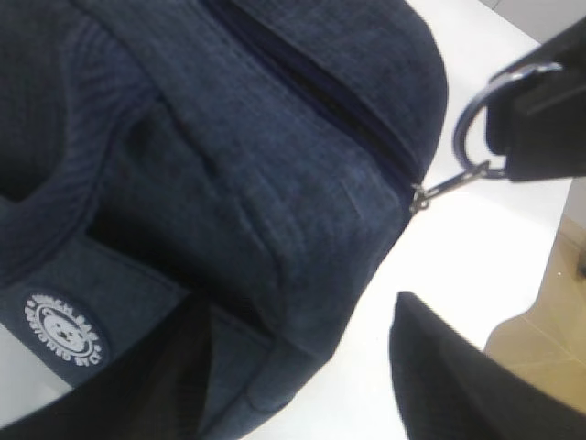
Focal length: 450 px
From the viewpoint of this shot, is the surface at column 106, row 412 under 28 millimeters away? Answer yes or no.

no

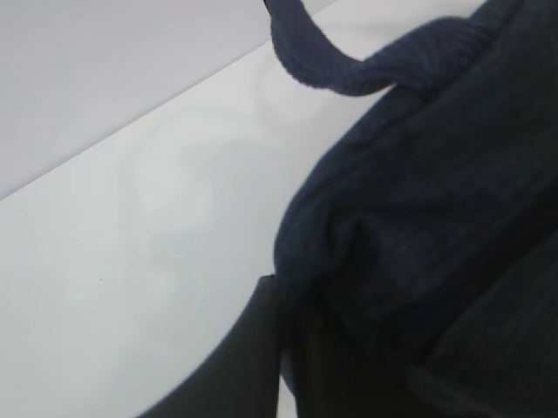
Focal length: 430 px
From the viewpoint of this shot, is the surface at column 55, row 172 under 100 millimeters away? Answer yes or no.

no

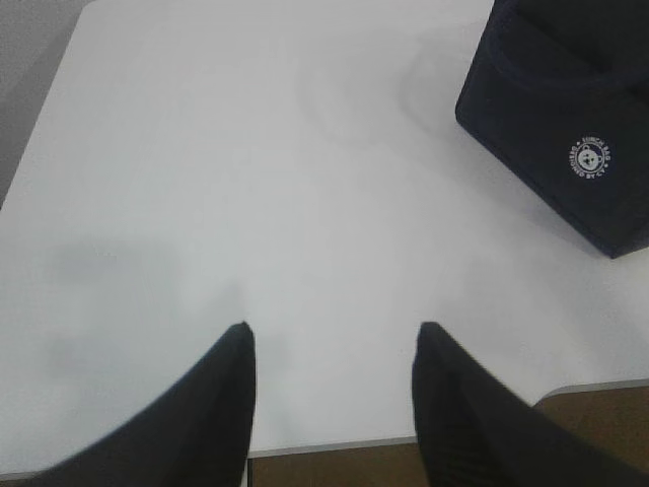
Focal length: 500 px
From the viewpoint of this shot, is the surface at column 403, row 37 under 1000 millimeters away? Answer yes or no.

yes

